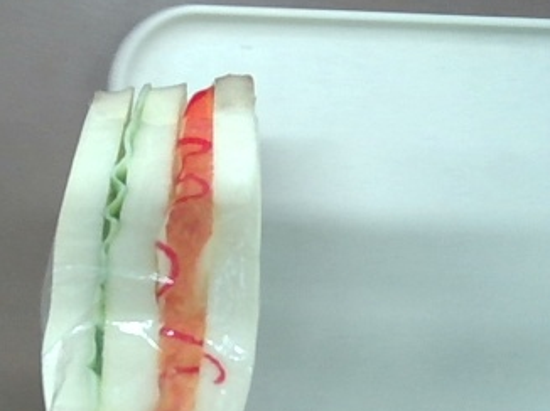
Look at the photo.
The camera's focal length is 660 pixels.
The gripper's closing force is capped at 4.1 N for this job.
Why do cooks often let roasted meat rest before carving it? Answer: Resting helps the meat keep more of its juices when it is cut.
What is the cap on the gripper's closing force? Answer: 4.1 N
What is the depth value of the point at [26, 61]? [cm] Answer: Its depth is about 28 centimeters.
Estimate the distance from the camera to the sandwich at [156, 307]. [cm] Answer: The camera is 13 centimeters from the sandwich at [156, 307].
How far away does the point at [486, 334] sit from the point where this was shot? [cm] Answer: Its depth is about 31 centimeters.
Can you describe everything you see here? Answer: A wrapped sandwich with white bread and layers of green and orange-red filling is on the left. It is on a pale tray with a raised rim and a rounded corner. A plain grey surface shows around the tray.
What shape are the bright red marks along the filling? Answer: Most of them are thin, curved, squiggly lines.
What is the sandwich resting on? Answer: The sandwich is on a pale, white-looking tray.
